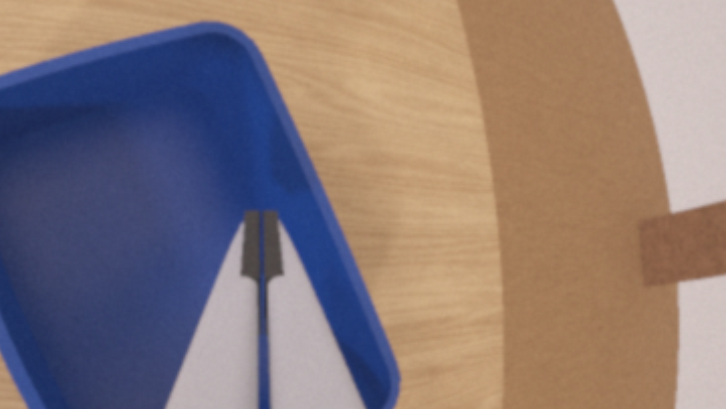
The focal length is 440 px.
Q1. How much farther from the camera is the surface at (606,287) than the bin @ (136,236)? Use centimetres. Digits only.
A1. 219.2

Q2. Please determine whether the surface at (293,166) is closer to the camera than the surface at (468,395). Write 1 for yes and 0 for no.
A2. 1

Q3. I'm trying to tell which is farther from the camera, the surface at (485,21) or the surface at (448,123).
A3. surface at (485,21)

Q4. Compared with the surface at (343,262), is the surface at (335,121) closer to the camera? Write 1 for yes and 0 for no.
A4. 0

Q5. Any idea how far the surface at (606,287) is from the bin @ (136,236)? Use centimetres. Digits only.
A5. 273.1

